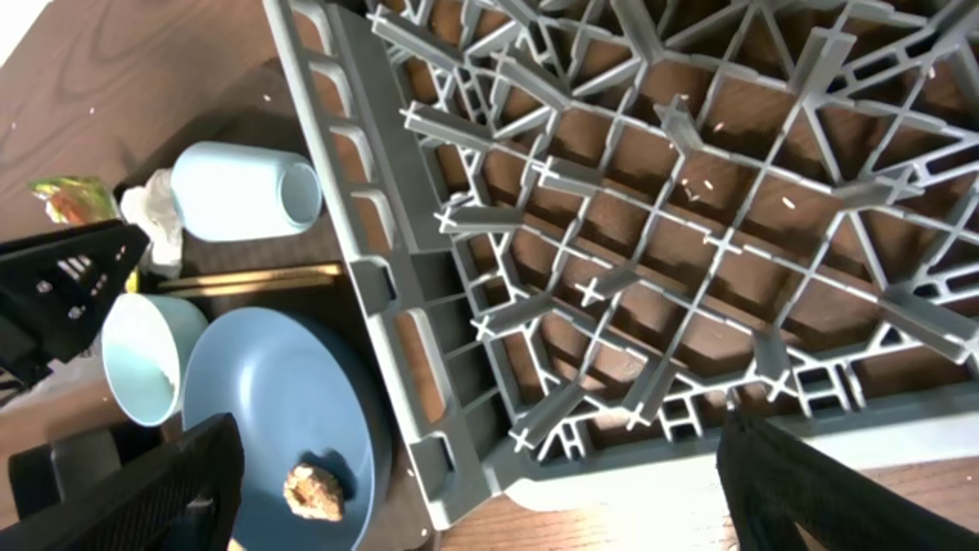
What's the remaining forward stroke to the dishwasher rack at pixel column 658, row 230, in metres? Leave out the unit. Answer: 0.187
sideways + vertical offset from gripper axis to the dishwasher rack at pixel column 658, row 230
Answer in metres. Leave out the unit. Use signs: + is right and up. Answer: (0.094, -0.021)
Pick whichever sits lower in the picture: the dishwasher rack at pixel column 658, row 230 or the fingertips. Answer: the fingertips
